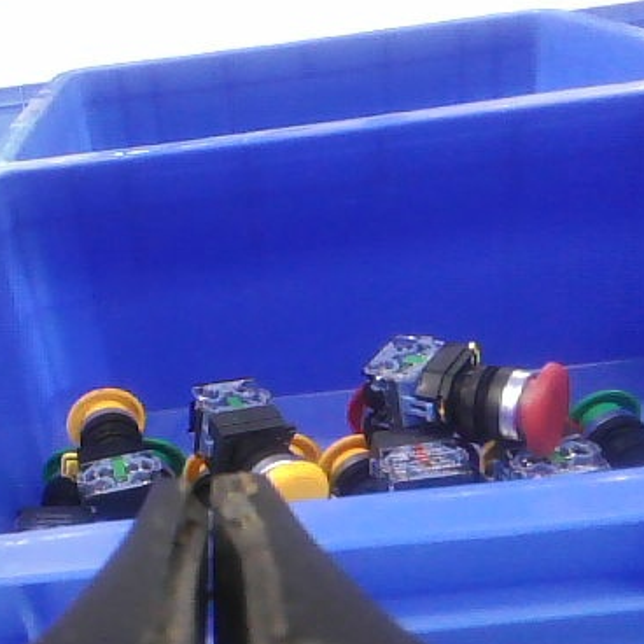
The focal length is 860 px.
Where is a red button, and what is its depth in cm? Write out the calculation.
Pixel: (541, 405)
Endpoints: (543, 366), (543, 455)
Size in the image = 455 - 366 = 89 px
True size ~ 3.7 cm
Depth = focal length * true size / size in the image = 860 * 3.7 / 89 = 35.8 cm
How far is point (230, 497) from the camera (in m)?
0.109
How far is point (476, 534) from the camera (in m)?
0.165
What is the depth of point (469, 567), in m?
0.177
